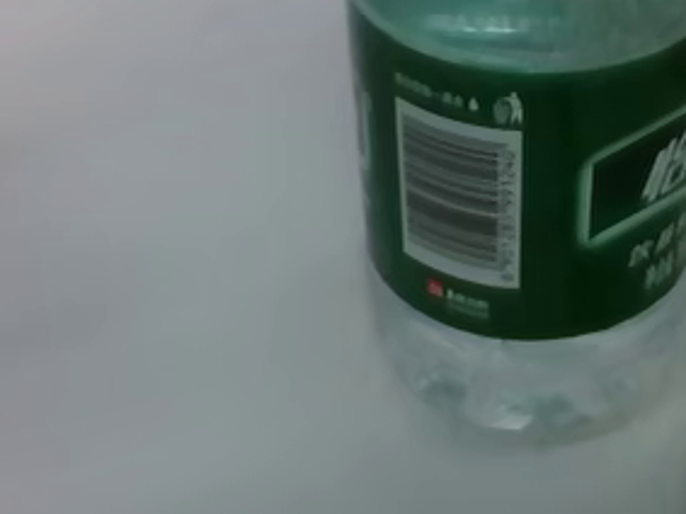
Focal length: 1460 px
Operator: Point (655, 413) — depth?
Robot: That's 26.6 cm.
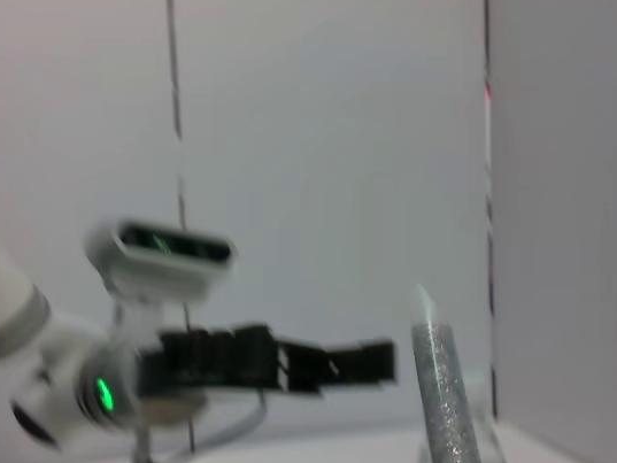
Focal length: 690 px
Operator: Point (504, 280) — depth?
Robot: That's 89.8 cm.
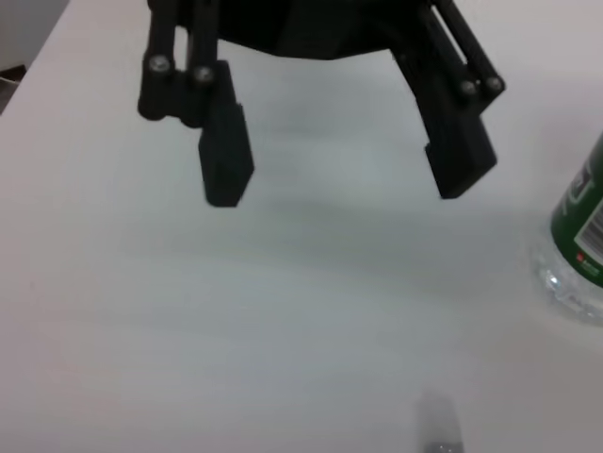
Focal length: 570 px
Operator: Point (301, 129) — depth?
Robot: That's 33.0 cm.
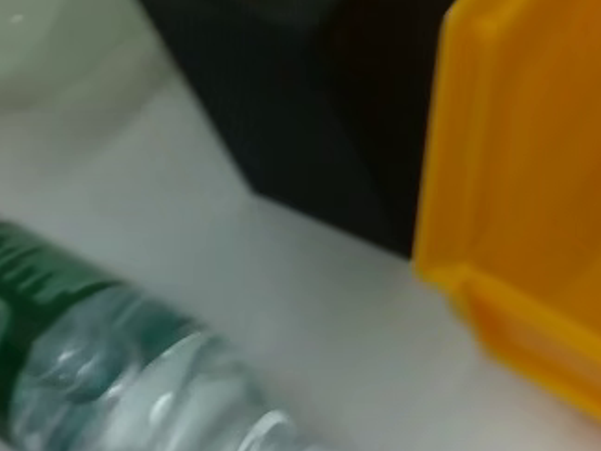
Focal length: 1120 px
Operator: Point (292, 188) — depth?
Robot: That's 37.3 cm.
